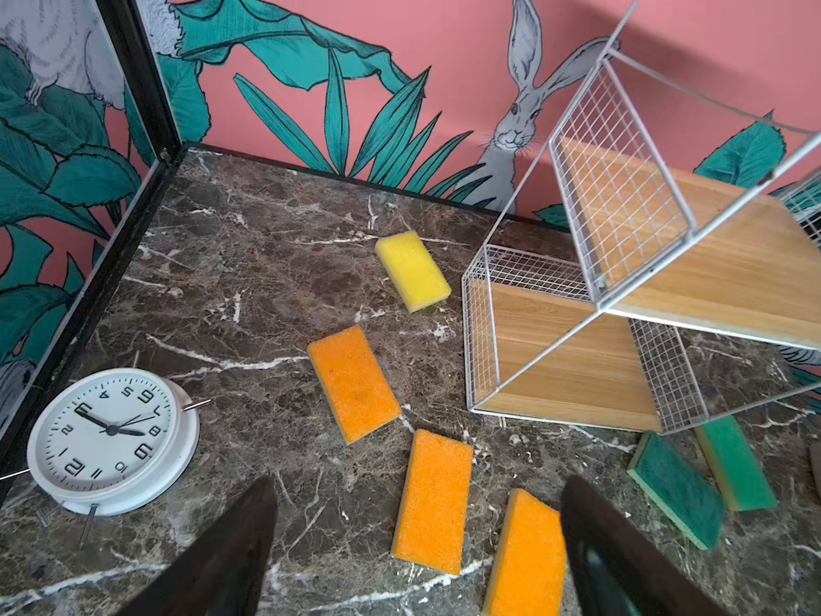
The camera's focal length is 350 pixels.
How far do the fingertips need to slide left or right to match up with the orange sponge at (427, 542)? Tell me briefly.
It comes to 0.011 metres to the right.
left or right of the jaws: the clock
Tell me briefly.
Left, I think.
Work out how far the orange sponge at (427, 542) is from the camera's viewpoint. Tell me briefly.
That's 0.342 metres.
